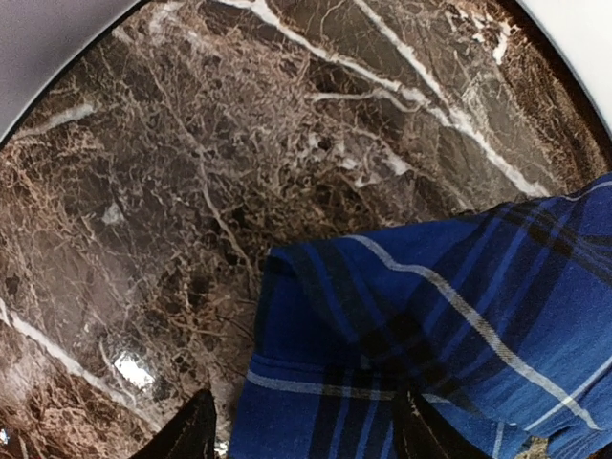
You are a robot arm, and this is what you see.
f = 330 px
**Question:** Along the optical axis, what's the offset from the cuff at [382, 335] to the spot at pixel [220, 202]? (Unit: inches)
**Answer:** Depth difference is 0.8 inches.

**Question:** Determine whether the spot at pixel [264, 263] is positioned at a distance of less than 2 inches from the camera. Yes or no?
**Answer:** No

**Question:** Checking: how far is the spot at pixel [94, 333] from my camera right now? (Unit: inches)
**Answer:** It's about 3.9 inches away.

